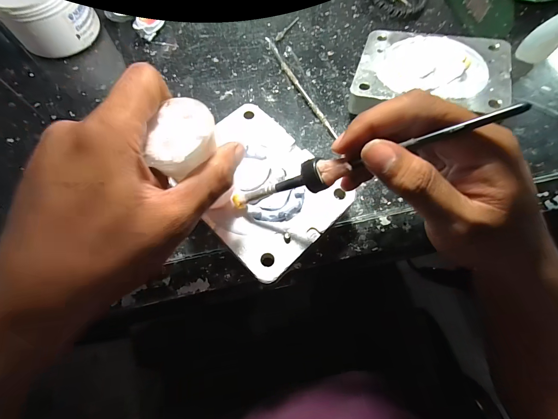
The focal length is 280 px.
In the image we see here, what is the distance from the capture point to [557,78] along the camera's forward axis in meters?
0.337

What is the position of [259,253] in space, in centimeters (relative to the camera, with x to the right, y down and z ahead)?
(-1.5, 3.4, 21.4)

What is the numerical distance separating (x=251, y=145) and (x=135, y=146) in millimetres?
131

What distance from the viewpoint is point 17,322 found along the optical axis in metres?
0.121

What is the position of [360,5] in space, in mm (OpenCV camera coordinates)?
(109, -274, 375)

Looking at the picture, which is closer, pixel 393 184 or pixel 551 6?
pixel 393 184

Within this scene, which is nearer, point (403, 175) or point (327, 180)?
point (403, 175)

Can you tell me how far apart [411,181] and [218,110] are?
0.234m

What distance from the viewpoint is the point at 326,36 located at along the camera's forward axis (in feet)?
1.153

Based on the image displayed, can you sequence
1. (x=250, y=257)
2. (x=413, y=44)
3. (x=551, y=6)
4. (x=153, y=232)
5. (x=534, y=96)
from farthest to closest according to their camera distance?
1. (x=551, y=6)
2. (x=534, y=96)
3. (x=413, y=44)
4. (x=250, y=257)
5. (x=153, y=232)

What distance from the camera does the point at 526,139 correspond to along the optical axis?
303mm

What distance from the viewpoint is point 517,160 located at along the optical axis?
5.27 inches

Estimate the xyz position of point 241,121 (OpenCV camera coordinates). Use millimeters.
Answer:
(-35, -82, 259)

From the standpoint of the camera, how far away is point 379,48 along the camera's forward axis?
300 millimetres

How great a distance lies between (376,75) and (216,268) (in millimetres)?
244

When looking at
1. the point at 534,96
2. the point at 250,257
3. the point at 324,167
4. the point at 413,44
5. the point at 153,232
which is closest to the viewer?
the point at 153,232

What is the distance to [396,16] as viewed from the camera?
0.360 meters

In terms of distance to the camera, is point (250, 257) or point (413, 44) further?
point (413, 44)

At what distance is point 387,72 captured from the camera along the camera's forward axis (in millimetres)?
280

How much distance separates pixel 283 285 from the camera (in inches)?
14.62

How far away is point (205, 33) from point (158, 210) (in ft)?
1.005

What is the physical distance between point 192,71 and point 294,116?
5.26 inches

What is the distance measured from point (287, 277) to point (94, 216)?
283mm
